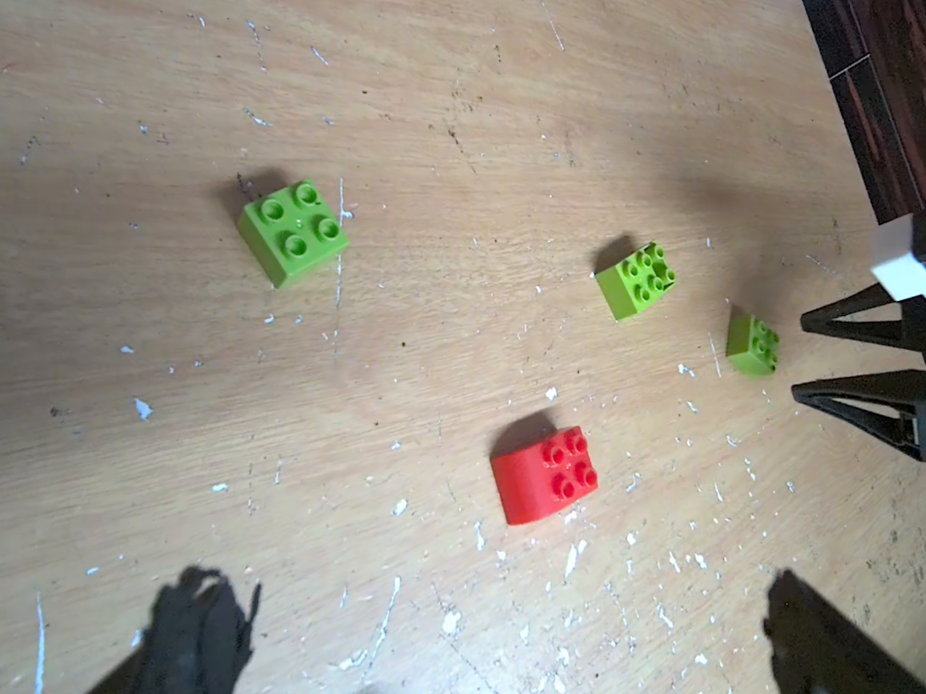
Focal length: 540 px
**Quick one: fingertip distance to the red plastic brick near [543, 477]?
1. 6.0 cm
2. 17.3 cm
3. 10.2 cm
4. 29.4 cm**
2.

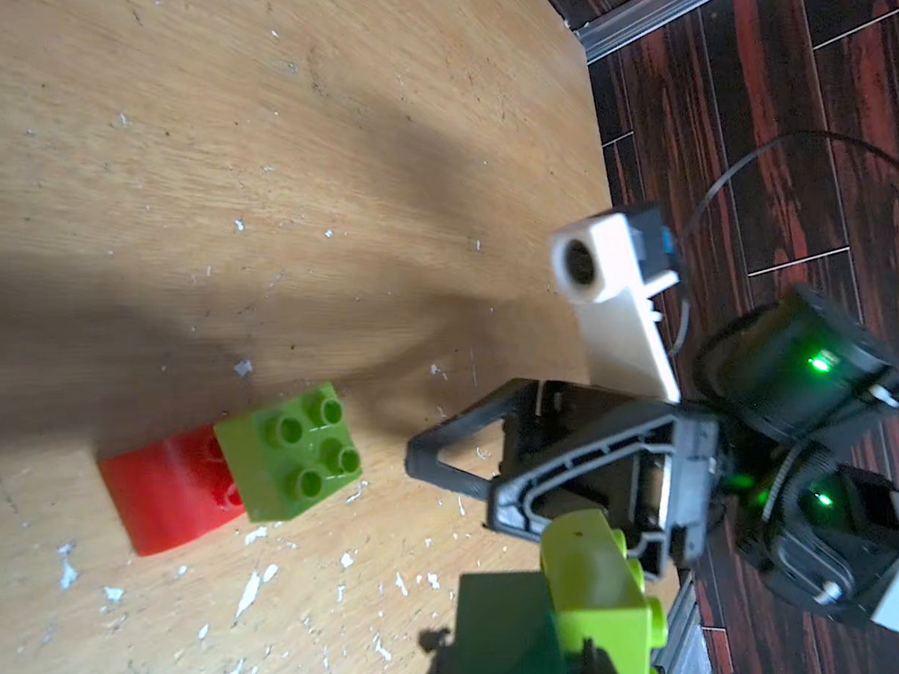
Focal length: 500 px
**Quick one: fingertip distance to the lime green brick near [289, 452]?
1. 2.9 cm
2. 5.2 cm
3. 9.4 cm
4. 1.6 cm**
3.

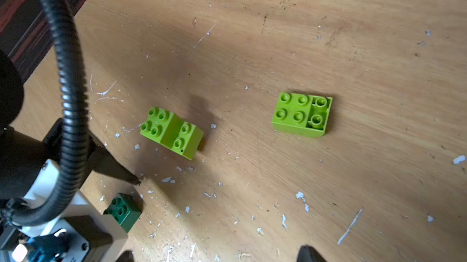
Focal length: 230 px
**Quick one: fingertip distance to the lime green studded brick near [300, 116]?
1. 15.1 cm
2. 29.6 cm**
1.

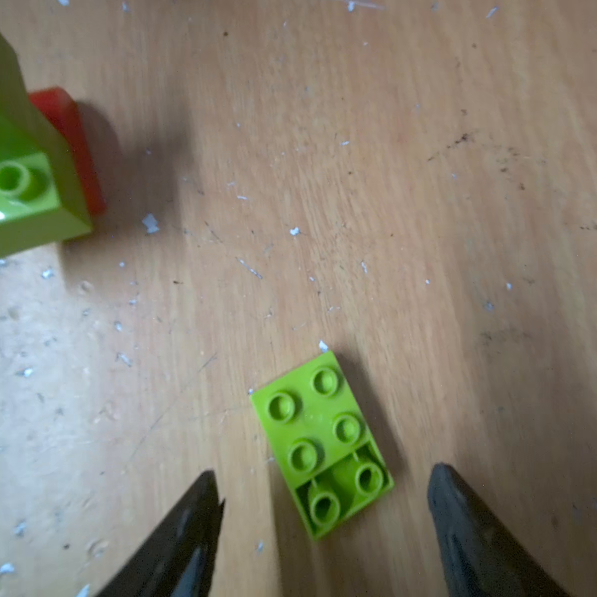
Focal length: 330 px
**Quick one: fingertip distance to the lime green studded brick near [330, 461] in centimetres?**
1.6 cm

